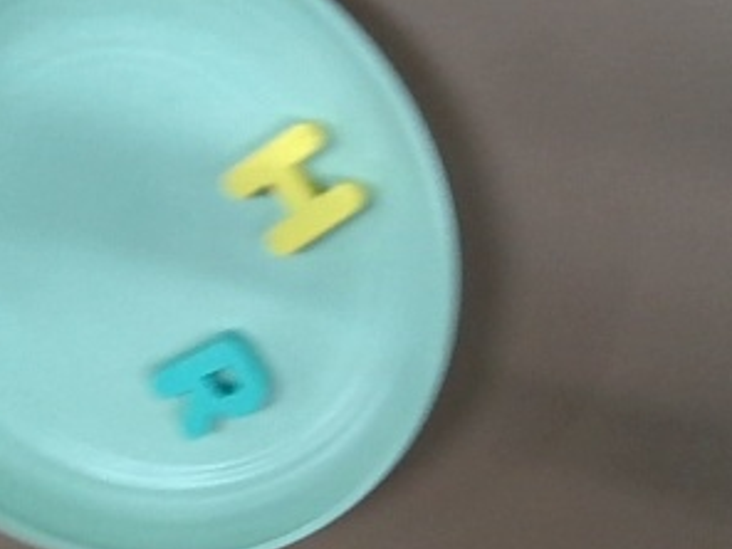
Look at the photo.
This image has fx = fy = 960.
Pixel (560,466) has a depth from the camera of thirty centimetres.
Pixel (129,406) sits thirty-one centimetres from the camera.
Looking at pixel (691,305) and pixel (87,399), what sits nearer the lens is pixel (691,305).
The range from the camera to pixel (196,379) is thirty centimetres.
The distance between the lens and the pale green plate at (1,206) is thirty centimetres.
From where the picture was taken, pixel (382,290) is about twenty-eight centimetres away.
